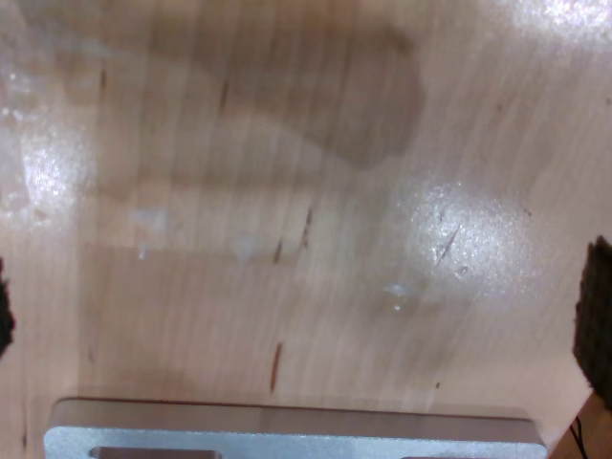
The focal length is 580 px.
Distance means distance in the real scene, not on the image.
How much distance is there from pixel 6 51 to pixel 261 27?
0.130 ft

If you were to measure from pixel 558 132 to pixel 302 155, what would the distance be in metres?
0.05

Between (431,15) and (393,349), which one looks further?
(393,349)

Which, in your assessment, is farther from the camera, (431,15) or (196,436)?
(196,436)

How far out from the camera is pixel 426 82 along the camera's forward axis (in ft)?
0.33

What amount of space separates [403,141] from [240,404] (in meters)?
0.07

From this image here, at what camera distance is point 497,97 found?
103 mm

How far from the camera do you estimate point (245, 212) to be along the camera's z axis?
110 millimetres

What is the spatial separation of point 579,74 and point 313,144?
0.05 meters

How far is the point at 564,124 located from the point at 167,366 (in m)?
0.10

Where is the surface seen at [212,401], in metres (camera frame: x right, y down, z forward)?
(-0.023, 0.040, 0.136)

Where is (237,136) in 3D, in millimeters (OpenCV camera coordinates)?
(-13, -16, 102)

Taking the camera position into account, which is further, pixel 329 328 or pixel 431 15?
pixel 329 328

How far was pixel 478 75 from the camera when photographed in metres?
0.10

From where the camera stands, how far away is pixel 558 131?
0.353 feet

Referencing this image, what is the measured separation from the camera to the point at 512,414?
0.15m

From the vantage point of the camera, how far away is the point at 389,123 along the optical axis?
103 millimetres

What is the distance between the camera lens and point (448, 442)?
14.4 centimetres

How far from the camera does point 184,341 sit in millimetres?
126

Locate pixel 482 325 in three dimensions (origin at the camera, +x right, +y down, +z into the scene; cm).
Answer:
(3.8, 2.2, 13.2)

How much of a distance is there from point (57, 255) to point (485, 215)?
83 millimetres
